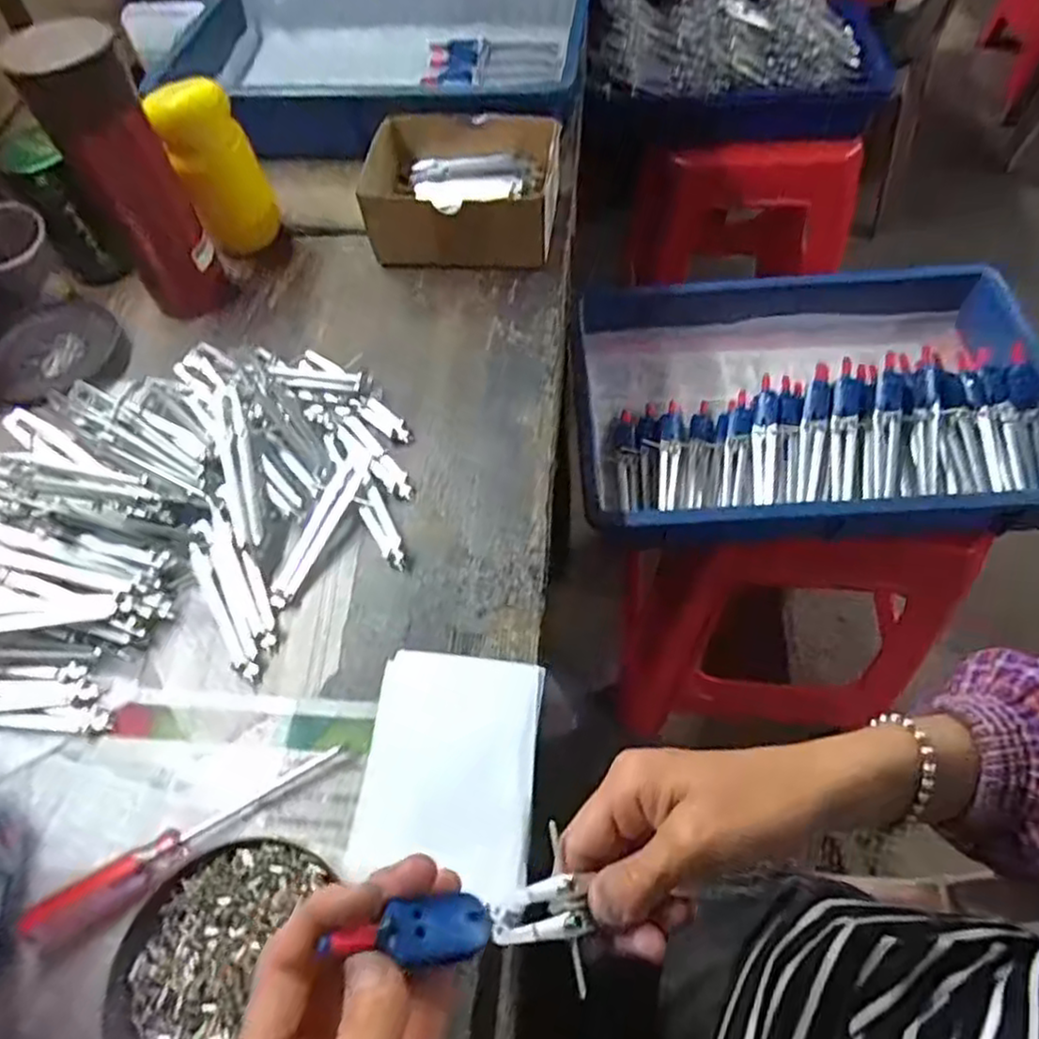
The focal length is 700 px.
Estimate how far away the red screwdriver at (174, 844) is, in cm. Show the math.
Opposite edges: (21, 939), (349, 755)
Real size across the view ~ 20.4 cm
Apparent size = sqrt((349 - 21)**2 + (939 - 755)**2) = 376 px
Distance from the camera = focal length * real size / apparent size = 700 * 20.4 / 376 = 38.0 cm
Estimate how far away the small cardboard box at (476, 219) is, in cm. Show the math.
Opposite edges: (356, 189), (559, 189)
Real size across the view ~ 18.3 cm
Apparent size = 559 - 356 = 203 px
Distance from the camera = focal length * real size / apparent size = 700 * 18.3 / 203 = 63.1 cm
